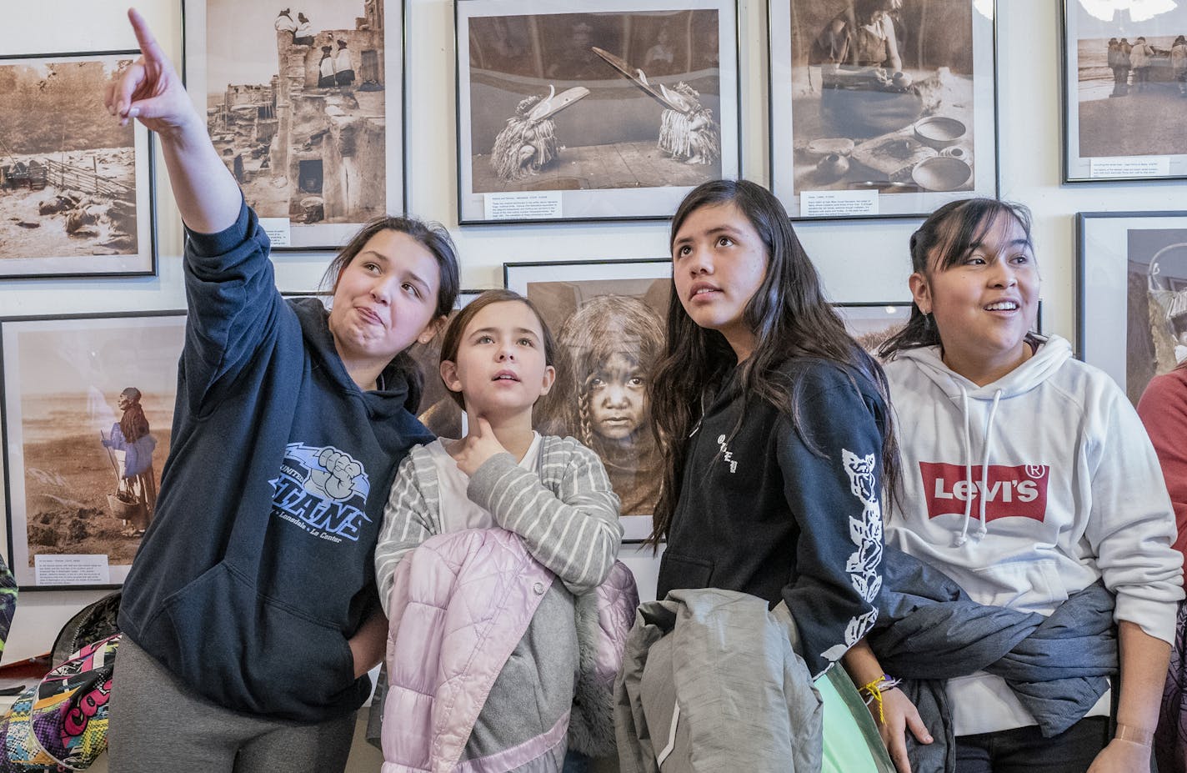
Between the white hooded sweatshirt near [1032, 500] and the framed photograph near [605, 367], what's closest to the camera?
The white hooded sweatshirt.
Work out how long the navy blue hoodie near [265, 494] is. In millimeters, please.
Roughly 680 millimeters.
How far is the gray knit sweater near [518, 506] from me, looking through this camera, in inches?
Roughly 56.4 inches.
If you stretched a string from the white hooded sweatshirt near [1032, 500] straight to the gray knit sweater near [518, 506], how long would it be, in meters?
Roughly 0.719 meters.
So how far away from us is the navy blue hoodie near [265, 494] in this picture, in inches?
Roughly 58.0 inches.
